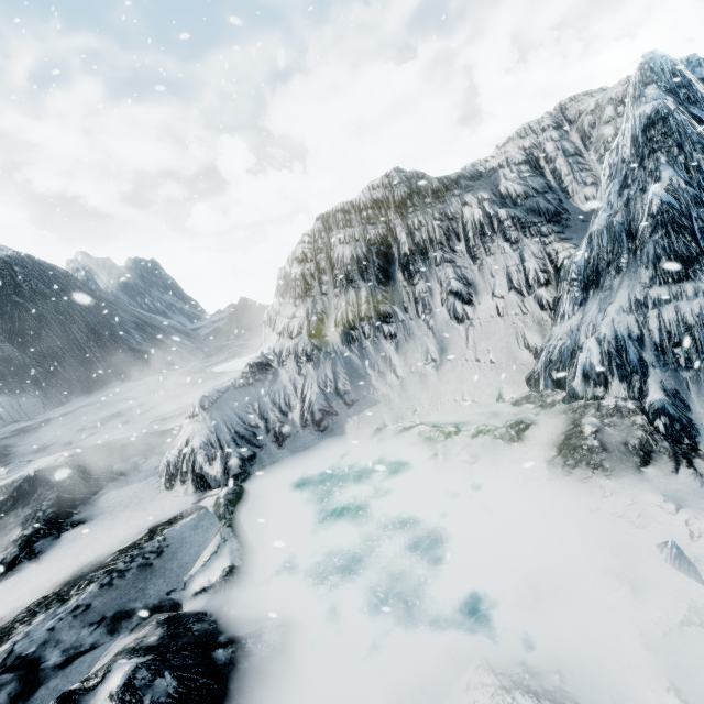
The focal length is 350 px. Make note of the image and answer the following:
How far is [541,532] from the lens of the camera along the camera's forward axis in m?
3.35

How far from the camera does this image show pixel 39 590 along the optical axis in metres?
4.45

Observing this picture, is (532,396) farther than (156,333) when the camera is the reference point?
No

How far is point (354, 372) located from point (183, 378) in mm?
12394

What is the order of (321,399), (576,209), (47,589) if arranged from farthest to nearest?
(576,209) → (321,399) → (47,589)

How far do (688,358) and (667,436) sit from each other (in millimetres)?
1149

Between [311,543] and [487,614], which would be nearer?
[487,614]

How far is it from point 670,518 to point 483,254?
6493 millimetres

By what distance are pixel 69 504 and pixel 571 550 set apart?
7.58m

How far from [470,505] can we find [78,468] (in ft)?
24.5

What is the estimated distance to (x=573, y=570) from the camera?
2896mm

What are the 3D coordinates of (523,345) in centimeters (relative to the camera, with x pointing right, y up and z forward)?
(326, 12, 670)

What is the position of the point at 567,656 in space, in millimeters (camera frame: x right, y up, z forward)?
(1439, -2035, 2355)

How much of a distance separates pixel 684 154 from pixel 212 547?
895 cm

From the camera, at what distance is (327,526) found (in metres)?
4.39

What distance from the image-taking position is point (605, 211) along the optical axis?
639 cm

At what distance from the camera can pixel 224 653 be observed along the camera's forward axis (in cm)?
281

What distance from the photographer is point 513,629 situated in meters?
2.62

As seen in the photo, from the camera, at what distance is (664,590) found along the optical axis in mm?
2523

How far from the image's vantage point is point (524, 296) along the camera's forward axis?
7391 millimetres

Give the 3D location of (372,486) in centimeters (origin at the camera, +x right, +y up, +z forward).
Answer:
(28, -187, 488)

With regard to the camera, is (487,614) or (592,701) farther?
(487,614)

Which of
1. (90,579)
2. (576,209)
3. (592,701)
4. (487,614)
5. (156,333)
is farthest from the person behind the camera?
(156,333)
